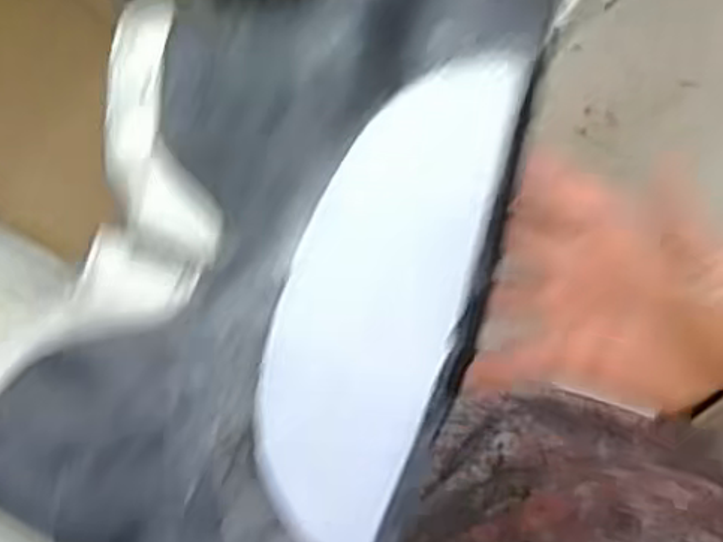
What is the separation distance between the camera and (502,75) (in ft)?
1.21

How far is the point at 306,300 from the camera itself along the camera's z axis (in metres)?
0.38

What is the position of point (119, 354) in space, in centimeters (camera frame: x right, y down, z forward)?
(-9.7, 3.3, 37.1)

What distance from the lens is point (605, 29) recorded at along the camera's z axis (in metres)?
1.39

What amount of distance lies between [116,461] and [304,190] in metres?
0.13

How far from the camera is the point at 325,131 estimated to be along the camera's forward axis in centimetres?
39.3

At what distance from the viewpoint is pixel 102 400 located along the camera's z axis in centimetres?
35.9

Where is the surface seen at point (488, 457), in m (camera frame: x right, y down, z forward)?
(0.078, 0.120, 0.624)

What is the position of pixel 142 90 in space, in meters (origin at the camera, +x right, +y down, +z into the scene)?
(-0.101, -0.081, 0.435)

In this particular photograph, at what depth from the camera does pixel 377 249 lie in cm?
38.0

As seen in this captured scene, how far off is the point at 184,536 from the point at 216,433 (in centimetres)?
3.9

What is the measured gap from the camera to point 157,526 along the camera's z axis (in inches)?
13.35

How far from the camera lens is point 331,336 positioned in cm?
37.3

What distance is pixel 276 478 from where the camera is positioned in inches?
13.26
